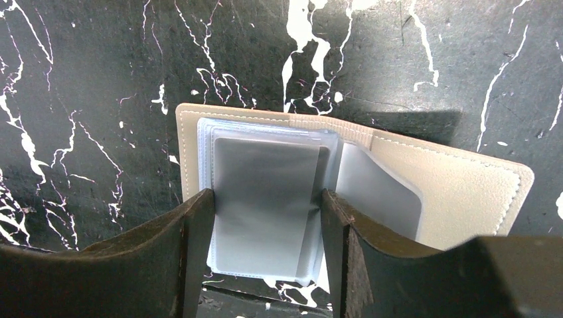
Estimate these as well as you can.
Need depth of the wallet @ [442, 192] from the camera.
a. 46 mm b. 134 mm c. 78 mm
b. 134 mm
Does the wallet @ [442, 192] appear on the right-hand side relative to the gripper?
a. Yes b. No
a. Yes
